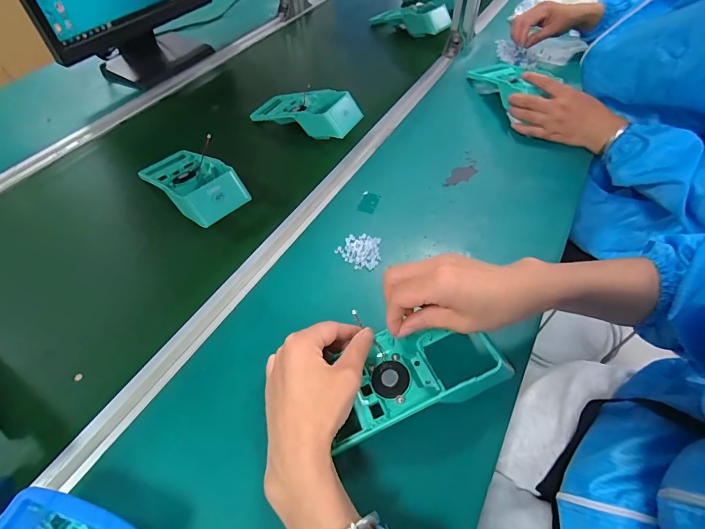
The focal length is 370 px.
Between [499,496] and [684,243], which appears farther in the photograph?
[499,496]

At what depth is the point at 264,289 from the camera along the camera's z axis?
0.436 meters

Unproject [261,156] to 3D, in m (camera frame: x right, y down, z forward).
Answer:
(-0.146, -0.174, 0.602)

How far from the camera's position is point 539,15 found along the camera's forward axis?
28.95 inches

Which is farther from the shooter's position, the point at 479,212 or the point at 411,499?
the point at 479,212

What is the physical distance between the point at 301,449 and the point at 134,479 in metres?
0.162

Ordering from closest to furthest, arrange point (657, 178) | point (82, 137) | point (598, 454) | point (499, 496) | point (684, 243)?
point (684, 243) → point (598, 454) → point (499, 496) → point (657, 178) → point (82, 137)

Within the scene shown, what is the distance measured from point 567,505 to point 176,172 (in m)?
0.623

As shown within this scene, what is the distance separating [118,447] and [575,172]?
2.206 ft

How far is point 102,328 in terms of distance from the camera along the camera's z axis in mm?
410

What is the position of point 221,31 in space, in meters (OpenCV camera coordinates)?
(-0.340, -0.607, 0.972)

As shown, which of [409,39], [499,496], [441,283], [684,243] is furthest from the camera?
[409,39]

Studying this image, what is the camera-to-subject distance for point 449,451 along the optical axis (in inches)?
13.36

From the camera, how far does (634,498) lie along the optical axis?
339 mm

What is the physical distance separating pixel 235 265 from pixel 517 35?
75.5cm

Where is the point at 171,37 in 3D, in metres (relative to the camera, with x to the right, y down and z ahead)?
(-0.406, -0.508, 0.837)

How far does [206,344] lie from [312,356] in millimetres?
143

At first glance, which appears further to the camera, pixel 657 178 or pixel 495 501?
pixel 657 178

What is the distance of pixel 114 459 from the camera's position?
321mm

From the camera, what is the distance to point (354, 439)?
30.8cm

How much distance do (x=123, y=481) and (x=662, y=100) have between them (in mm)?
780

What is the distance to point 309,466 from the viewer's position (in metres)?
0.259

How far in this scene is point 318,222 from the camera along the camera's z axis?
0.497 metres
